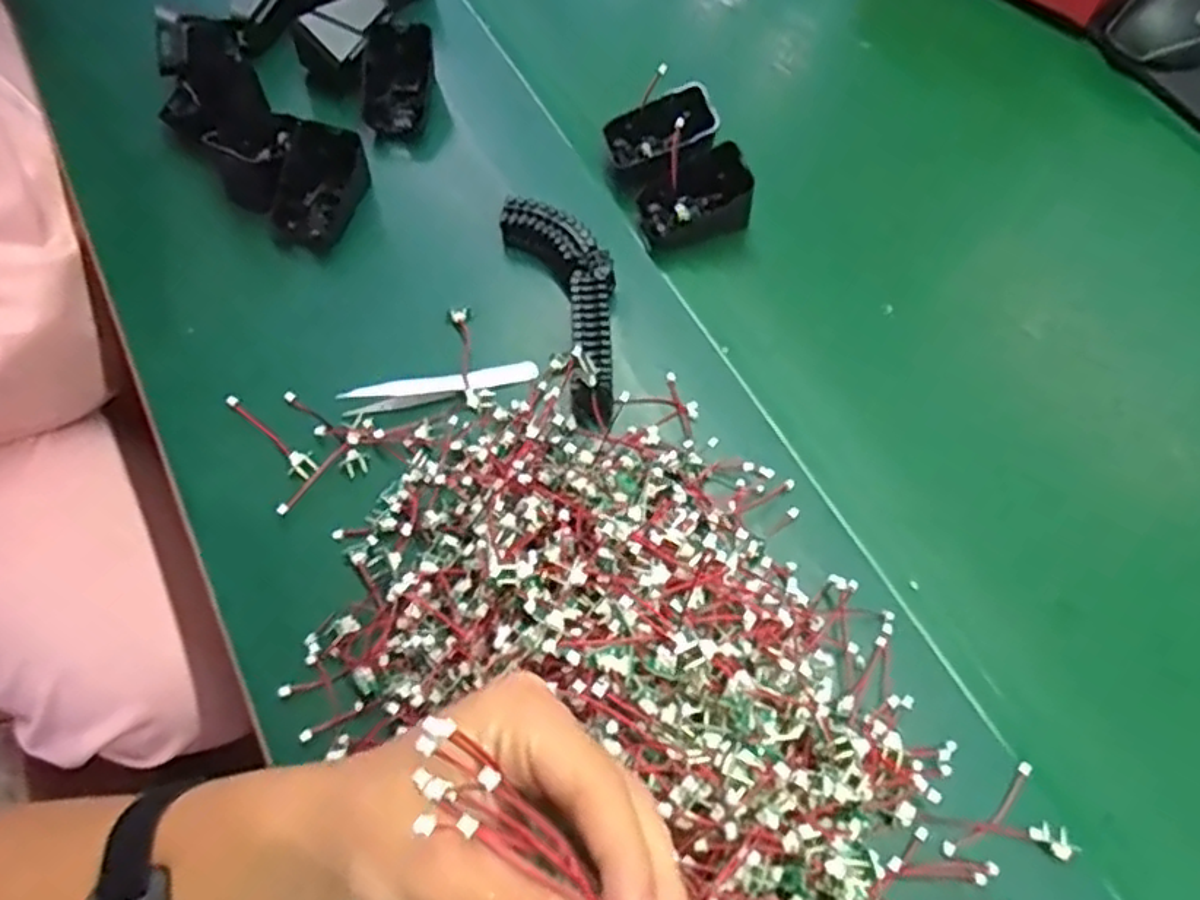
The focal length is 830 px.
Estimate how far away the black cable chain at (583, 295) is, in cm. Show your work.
Edges: (512, 197), (607, 427)
True size: about 14.2 cm
Size in pixels = sqrt((607 - 512)^2 + (427 - 197)^2) = 249 px
Distance = focal length * true size / size in pixels = 830 * 14.2 / 249 = 47.3 cm
